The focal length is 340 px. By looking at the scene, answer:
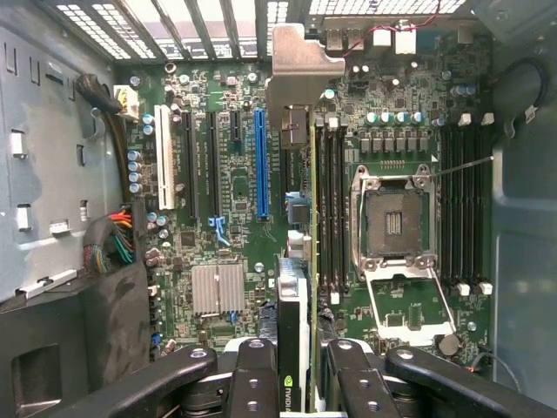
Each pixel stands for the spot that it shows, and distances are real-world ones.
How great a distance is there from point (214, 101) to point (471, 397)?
0.275m

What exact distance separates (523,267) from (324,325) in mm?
227

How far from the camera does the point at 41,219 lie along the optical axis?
192 millimetres

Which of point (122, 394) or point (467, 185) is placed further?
point (467, 185)

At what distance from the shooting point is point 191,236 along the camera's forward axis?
300mm

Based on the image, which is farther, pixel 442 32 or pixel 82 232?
pixel 442 32

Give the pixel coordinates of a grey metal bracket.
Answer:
[297,61]

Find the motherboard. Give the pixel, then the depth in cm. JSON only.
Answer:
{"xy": [235, 184], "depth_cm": 30.0}

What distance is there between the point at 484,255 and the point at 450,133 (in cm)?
11.5

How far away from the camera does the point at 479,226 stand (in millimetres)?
306

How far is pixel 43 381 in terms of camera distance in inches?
6.80

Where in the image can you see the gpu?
(295, 287)

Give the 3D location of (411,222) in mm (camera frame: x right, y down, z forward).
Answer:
(119, 8, 306)

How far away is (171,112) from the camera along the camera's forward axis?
0.953 ft

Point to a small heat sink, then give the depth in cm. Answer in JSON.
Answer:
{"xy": [218, 287], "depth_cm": 30.1}

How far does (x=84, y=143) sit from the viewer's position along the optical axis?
24.2 cm

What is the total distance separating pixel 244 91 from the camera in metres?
0.295

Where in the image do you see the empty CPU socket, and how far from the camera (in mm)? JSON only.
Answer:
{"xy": [396, 222], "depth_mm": 306}

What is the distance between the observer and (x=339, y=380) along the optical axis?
8.6 centimetres

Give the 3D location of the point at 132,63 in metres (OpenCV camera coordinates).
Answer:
(-0.122, -0.126, 0.286)

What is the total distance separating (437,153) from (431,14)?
112mm

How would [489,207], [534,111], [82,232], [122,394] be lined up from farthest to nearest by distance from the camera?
[489,207]
[534,111]
[82,232]
[122,394]
